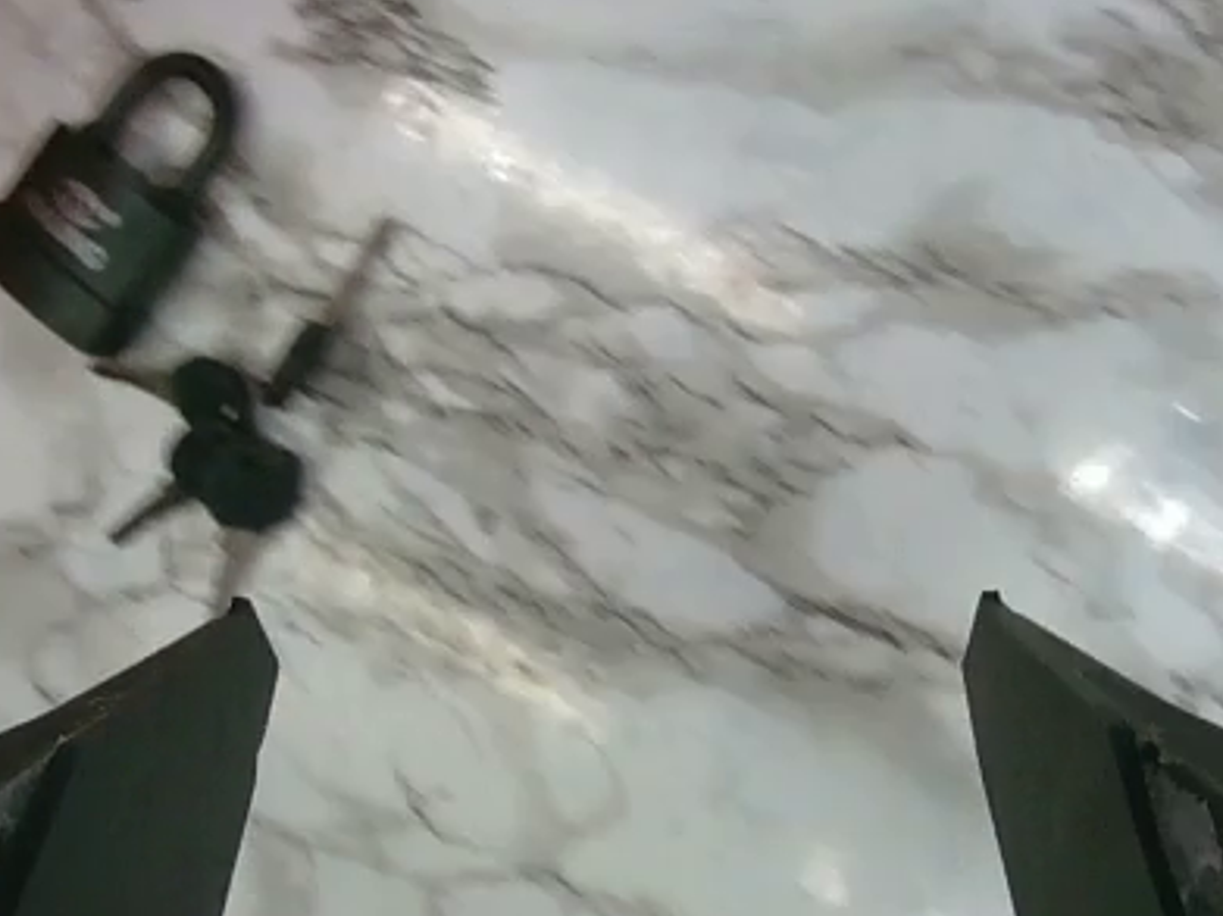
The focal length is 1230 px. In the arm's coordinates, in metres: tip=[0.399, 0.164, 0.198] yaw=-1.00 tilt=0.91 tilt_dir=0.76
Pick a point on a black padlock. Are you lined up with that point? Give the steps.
Black padlock: at (111, 220)
Where the gripper would land if it went straight down: (803, 557)
Error right in the image ≈ -0.193 m
Error up in the image ≈ 0.097 m
Image right, in the arm's axes = (cos(yaw), sin(yaw)) = (cos(-1.00), sin(-1.00)) = (0.540, -0.841)
Image up, in the arm's axes = (-sin(yaw), cos(yaw)) = (0.841, 0.540)
Move = error right × image right + error up × image up = -0.193 × (0.540, -0.841) + 0.097 × (0.841, 0.540) = (-0.023, 0.215) m
Target = tip + move = (0.399, 0.164) + (-0.023, 0.215) = (0.376, 0.379) m
Distance to move = √((-0.023)² + 0.215²) = 0.216 m
Lined up (within 0.02 m)? 0.216 ≥ 0.02, so no
